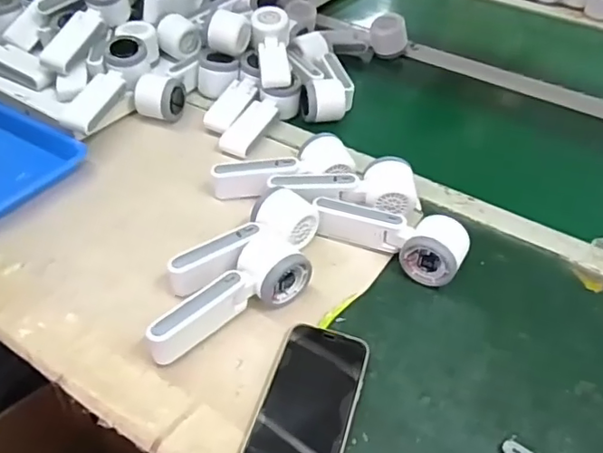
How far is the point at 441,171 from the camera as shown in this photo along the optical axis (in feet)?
6.538

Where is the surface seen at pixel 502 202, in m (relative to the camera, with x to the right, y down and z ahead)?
(0.691, -0.083, 1.932)

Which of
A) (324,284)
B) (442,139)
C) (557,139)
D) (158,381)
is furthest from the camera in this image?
(442,139)

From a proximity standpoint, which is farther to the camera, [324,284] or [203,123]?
[203,123]

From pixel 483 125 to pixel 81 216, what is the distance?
1.515m

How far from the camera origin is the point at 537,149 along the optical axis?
5.940 feet

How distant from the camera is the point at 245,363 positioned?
516 mm

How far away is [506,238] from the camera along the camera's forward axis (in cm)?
64.5

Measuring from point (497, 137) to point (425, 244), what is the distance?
1.409 metres

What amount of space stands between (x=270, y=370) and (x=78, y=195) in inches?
13.02

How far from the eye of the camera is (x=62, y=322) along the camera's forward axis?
0.539m

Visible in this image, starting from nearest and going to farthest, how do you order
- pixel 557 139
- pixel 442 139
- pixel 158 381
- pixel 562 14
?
pixel 158 381
pixel 562 14
pixel 557 139
pixel 442 139

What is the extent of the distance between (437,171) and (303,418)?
1655 millimetres

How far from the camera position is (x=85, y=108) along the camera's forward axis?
722 millimetres

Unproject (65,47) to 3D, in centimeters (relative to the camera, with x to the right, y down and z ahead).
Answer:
(-33.3, -25.2, 79.2)

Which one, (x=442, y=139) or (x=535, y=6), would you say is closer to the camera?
(x=535, y=6)

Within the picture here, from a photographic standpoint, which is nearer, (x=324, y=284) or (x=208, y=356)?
(x=208, y=356)

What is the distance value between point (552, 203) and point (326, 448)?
1.680 m

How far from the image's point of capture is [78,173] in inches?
27.04

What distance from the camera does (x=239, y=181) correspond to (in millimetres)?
669

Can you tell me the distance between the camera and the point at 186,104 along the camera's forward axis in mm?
811

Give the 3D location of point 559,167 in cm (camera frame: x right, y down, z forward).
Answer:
(84.3, -19.4, 183.5)

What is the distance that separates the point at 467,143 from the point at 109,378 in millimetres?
1650
